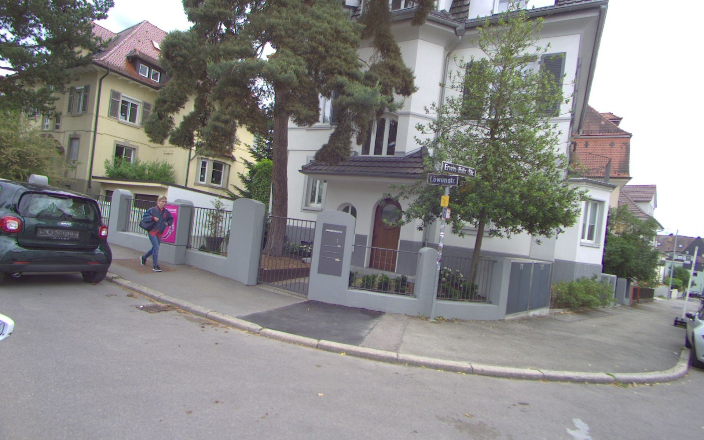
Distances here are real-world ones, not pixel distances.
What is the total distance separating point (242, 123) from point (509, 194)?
230 inches

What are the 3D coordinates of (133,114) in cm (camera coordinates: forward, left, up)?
(2863, 1742, 880)

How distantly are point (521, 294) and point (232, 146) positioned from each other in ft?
23.8

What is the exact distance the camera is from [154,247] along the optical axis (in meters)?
7.90

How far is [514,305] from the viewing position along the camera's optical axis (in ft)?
27.6

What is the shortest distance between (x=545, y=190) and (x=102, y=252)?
329 inches

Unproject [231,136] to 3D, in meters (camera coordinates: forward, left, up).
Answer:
(6.79, 2.30, 1.68)

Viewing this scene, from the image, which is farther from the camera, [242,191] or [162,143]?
[242,191]

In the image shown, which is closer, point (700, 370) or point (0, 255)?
point (0, 255)

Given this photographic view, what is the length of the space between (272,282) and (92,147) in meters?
21.8

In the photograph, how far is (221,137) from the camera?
6.72 metres

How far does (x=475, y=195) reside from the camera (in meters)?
7.07

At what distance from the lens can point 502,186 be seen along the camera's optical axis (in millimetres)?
7452

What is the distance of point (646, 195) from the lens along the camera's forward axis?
4490 cm

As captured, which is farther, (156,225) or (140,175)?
(140,175)

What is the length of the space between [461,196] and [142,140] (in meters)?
25.8

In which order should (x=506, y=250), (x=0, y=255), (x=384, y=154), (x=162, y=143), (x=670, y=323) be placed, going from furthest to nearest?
(x=670, y=323), (x=384, y=154), (x=506, y=250), (x=162, y=143), (x=0, y=255)

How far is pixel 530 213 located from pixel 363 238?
5950 millimetres

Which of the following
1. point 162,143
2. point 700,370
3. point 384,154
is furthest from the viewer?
point 384,154

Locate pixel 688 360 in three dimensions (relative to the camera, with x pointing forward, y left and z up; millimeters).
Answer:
(7399, -6837, -2577)

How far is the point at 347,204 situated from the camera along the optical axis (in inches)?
494

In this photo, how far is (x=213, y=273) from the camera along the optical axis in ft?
27.4

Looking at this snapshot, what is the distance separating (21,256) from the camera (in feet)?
17.5
